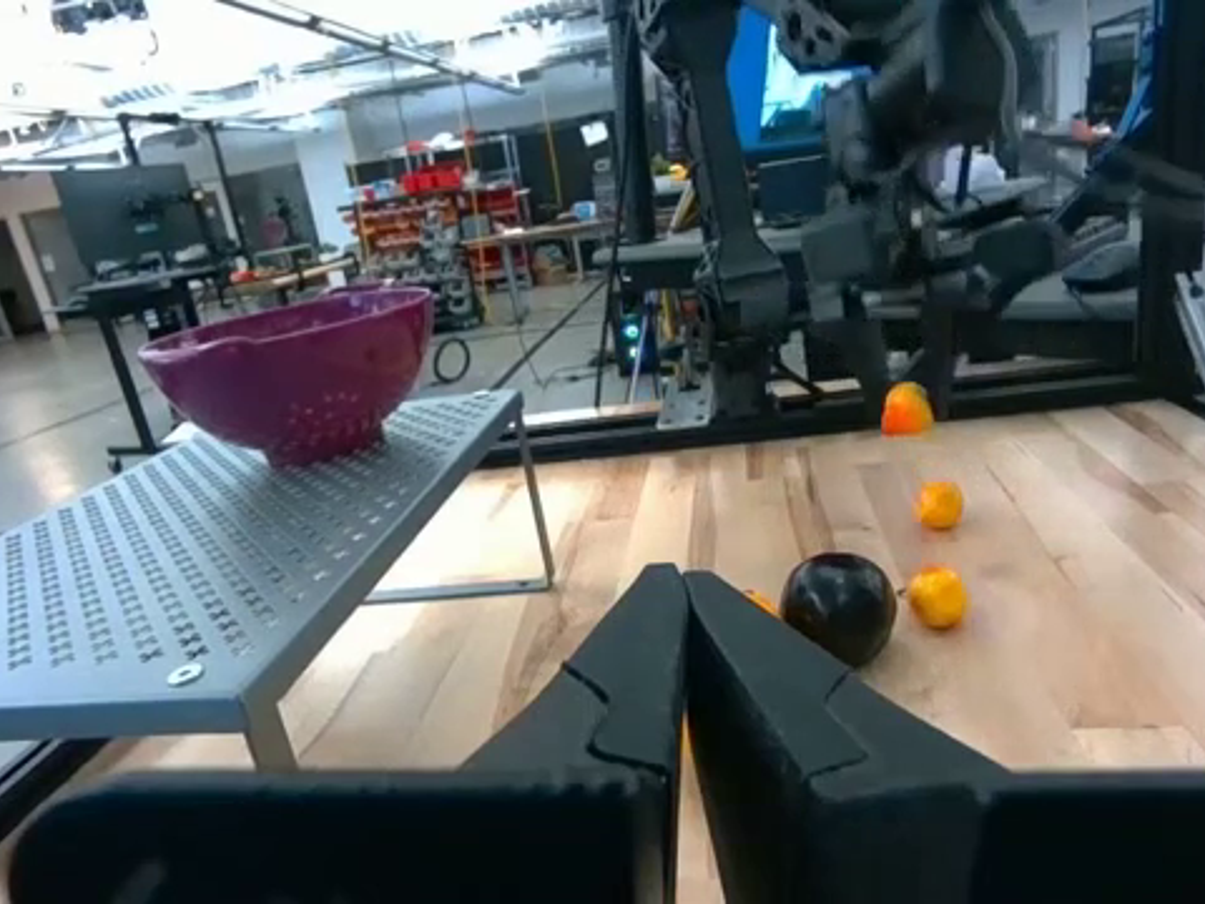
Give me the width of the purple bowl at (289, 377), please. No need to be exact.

~12 centimeters

